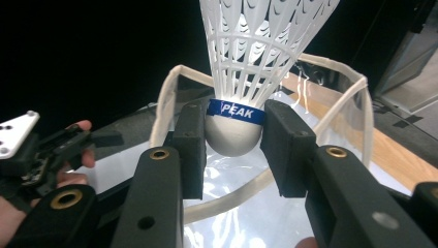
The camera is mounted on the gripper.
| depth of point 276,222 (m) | 0.31 |
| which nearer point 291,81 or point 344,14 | point 291,81 |
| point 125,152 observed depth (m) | 0.41 |
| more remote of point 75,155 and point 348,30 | point 348,30 |
